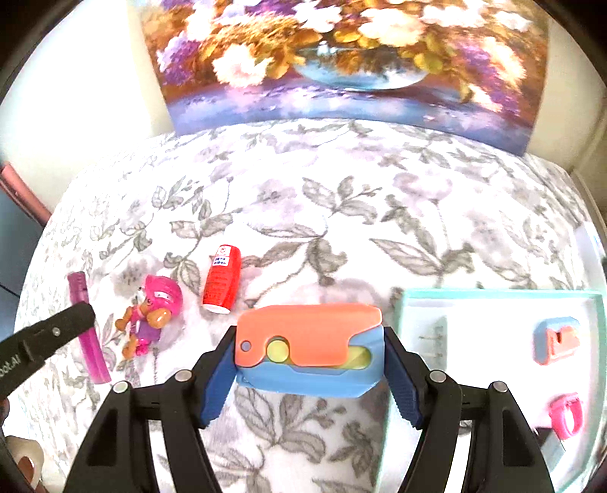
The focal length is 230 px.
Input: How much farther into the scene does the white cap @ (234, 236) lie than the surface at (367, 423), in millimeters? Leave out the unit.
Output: 60
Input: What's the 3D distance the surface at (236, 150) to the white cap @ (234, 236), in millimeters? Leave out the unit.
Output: 148
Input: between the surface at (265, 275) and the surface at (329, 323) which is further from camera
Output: surface at (265, 275)
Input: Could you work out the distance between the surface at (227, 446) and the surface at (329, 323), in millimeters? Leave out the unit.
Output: 132
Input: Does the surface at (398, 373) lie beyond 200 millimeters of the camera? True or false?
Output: false
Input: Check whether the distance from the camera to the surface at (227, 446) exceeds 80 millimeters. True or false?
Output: true
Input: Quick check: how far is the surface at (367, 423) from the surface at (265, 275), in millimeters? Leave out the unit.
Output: 135
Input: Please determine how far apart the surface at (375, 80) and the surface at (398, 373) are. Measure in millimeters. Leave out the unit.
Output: 312
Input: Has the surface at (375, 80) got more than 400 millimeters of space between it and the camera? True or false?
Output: false
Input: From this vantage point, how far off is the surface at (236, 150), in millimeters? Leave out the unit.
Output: 264
